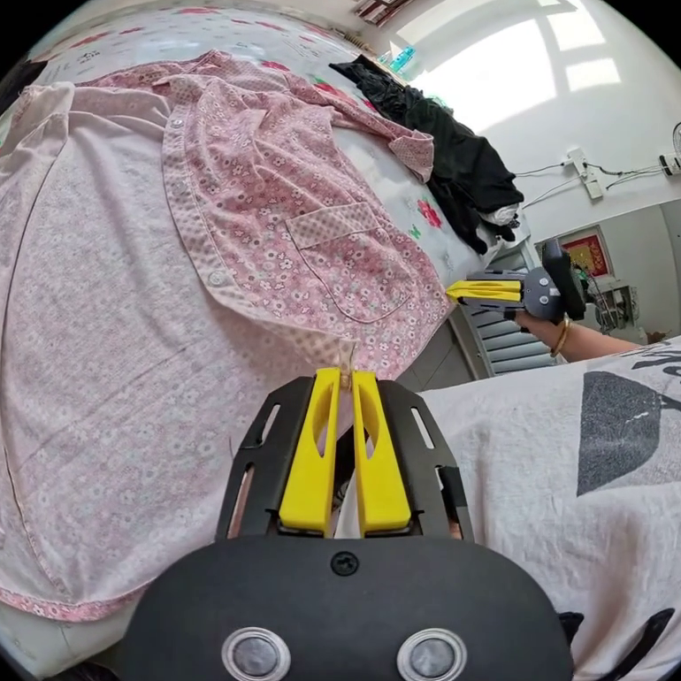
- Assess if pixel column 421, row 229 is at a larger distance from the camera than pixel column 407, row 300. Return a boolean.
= true
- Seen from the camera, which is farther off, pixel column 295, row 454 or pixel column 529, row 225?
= pixel column 529, row 225
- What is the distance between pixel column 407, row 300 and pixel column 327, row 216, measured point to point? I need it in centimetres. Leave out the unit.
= 15.5
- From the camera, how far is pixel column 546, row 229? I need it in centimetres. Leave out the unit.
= 121.3
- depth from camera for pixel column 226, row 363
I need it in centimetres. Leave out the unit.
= 19.8
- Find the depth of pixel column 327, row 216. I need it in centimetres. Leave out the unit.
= 30.1
